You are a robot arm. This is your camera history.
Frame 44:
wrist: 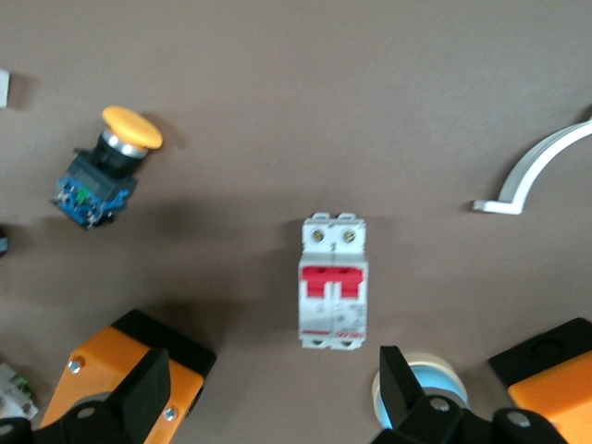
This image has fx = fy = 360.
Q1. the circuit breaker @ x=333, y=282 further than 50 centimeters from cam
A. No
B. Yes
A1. A.

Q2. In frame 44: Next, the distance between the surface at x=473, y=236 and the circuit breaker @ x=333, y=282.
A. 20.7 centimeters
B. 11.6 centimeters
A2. B.

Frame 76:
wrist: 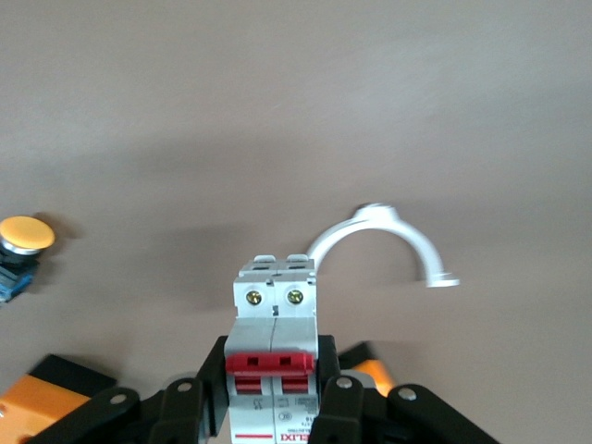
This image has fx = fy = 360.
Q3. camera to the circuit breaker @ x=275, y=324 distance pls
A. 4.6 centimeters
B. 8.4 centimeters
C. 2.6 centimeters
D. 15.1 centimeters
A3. D.

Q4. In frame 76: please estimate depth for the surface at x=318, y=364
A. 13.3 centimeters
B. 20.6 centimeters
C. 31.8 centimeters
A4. A.

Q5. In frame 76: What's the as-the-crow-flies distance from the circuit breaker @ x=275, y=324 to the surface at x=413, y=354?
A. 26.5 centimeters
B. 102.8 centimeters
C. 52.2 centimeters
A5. A.

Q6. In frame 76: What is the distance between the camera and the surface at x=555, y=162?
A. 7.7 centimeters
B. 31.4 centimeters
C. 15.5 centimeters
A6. B.

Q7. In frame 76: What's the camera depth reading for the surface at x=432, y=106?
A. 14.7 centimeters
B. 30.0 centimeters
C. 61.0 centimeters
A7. B.

